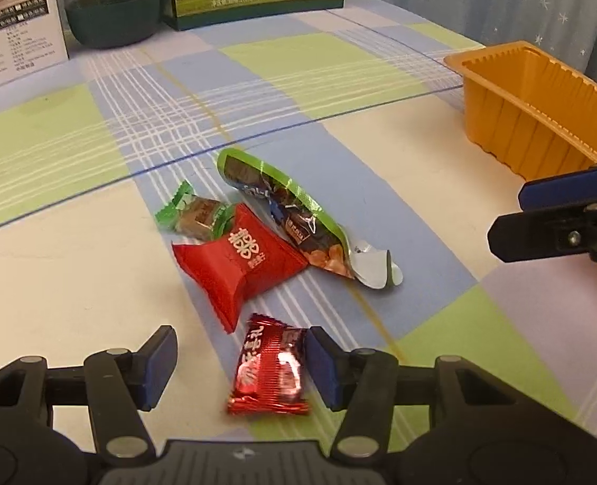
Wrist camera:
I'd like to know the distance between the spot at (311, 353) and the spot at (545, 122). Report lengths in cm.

22.3 centimeters

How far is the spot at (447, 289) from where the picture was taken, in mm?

208 millimeters

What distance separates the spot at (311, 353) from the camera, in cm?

13.4 centimeters

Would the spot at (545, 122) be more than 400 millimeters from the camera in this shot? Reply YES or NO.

NO

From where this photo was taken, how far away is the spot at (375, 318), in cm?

19.2 centimeters

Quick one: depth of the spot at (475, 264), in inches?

8.7 inches

